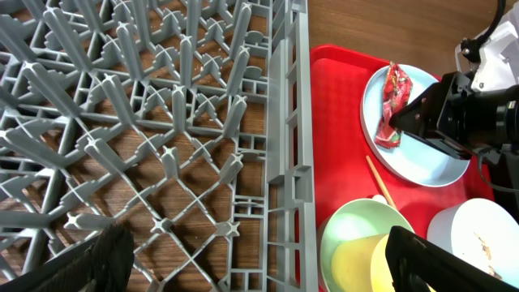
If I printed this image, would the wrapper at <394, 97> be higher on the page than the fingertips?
Yes.
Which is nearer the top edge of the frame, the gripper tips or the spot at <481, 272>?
The gripper tips.
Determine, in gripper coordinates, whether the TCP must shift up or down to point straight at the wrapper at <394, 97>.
Down.
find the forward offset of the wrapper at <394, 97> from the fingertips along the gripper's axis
Approx. 280 mm.
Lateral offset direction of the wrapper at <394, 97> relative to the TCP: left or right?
Right.
